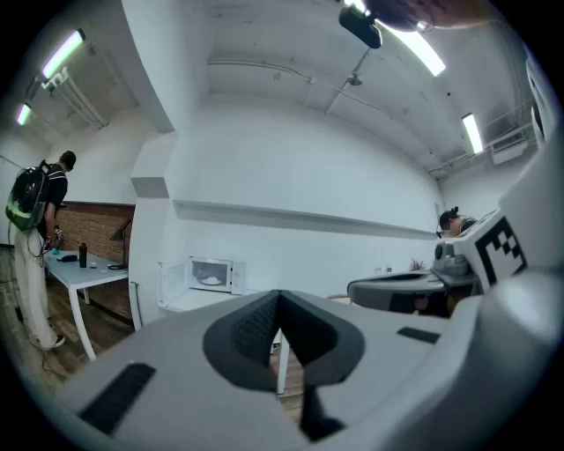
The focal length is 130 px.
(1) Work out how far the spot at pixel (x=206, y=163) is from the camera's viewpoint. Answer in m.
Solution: 1.085 metres
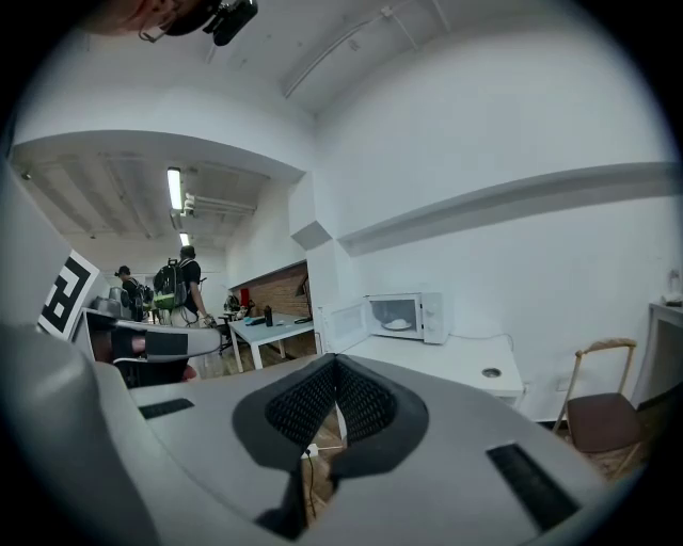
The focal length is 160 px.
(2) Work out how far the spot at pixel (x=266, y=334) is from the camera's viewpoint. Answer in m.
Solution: 1.336 metres
